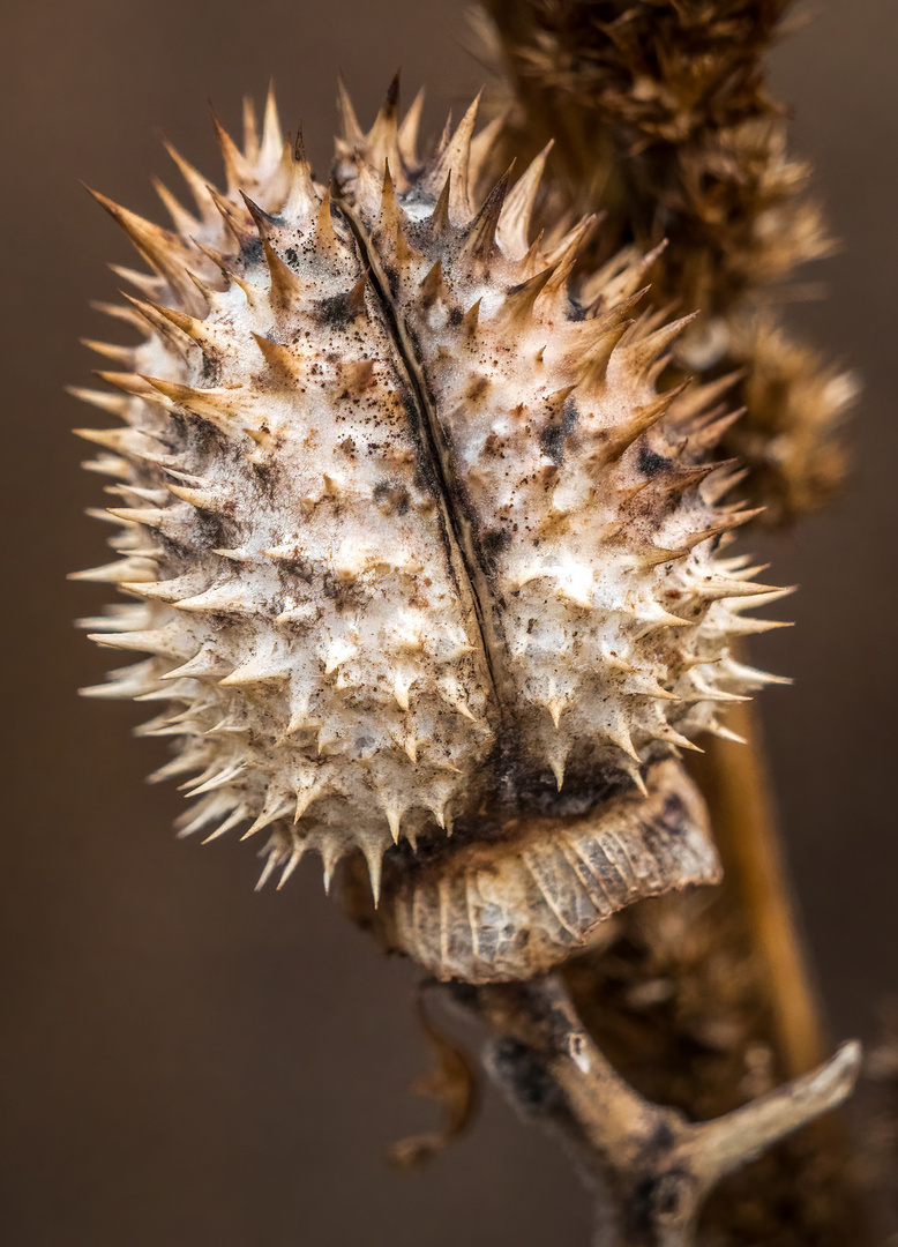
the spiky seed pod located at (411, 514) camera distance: 3.4 in
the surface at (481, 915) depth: 3.8 in
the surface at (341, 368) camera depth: 3.4 in
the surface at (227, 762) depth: 3.6 in
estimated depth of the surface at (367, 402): 3.4 in
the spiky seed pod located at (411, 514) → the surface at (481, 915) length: 1.1 in
